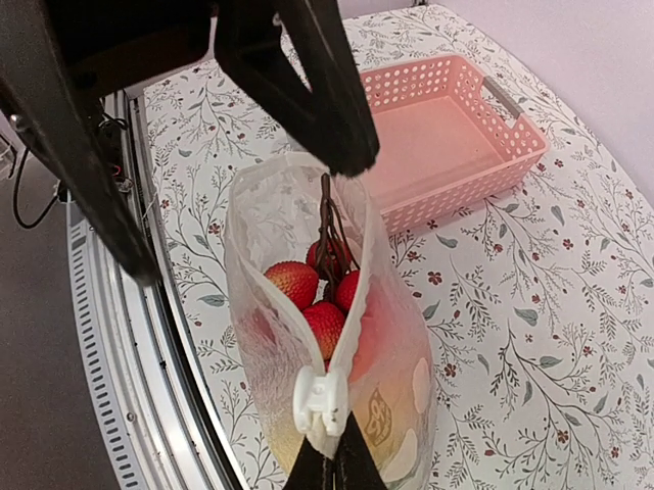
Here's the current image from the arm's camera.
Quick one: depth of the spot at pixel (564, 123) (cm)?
48.5 cm.

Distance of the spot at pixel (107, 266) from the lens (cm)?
40.1 cm.

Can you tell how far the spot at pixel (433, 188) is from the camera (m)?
0.427 m.

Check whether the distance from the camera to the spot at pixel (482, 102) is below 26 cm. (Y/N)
N.

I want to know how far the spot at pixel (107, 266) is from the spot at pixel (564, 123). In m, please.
0.749 m.

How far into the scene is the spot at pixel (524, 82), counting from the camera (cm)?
53.2 cm.

